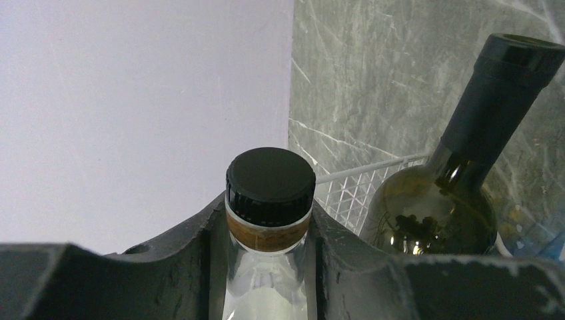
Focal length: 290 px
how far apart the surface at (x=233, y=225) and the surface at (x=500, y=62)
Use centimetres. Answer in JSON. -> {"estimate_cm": 13.1}
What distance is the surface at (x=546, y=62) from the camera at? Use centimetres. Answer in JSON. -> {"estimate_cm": 11.6}
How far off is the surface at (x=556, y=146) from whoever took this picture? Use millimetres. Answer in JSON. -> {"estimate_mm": 152}
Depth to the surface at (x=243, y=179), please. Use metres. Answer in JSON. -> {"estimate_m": 0.098}
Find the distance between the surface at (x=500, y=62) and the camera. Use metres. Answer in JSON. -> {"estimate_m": 0.122}
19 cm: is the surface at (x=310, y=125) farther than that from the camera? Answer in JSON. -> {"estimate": true}
